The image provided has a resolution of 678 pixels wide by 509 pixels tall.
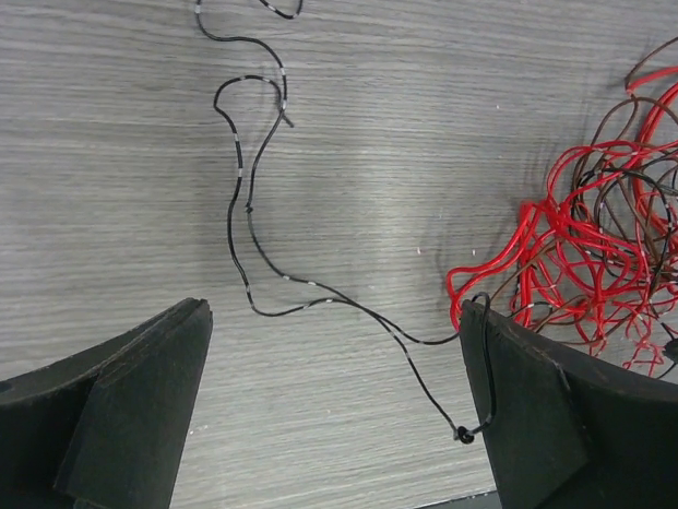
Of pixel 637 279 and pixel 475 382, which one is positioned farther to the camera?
pixel 637 279

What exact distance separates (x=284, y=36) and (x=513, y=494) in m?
0.186

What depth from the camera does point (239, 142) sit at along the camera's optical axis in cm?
19.1

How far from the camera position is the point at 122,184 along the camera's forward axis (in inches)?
7.15

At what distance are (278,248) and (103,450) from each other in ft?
0.435

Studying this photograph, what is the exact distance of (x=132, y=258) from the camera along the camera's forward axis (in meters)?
0.190

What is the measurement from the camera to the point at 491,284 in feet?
0.812

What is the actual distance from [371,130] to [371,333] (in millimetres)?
106

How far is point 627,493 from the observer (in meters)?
0.065

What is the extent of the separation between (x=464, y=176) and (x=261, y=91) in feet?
0.366

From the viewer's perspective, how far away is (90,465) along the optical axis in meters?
0.078

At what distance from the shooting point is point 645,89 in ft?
0.807

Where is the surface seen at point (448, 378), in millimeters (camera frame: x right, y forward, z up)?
(66, 256, -75)

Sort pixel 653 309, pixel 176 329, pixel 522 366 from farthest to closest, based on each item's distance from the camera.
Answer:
1. pixel 653 309
2. pixel 176 329
3. pixel 522 366

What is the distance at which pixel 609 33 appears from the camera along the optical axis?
0.230 metres

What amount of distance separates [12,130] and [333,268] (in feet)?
0.475

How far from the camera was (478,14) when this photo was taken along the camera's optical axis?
0.679 ft

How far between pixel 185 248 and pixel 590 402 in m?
0.169

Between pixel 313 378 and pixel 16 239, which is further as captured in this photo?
pixel 313 378

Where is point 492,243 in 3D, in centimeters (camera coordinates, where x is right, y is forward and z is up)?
(8.7, 24.2, 0.6)

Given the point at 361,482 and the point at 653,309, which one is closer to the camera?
the point at 361,482

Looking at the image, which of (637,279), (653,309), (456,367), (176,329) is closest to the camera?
(176,329)

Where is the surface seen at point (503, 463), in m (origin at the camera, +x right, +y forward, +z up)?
(0.043, 0.109, -0.054)
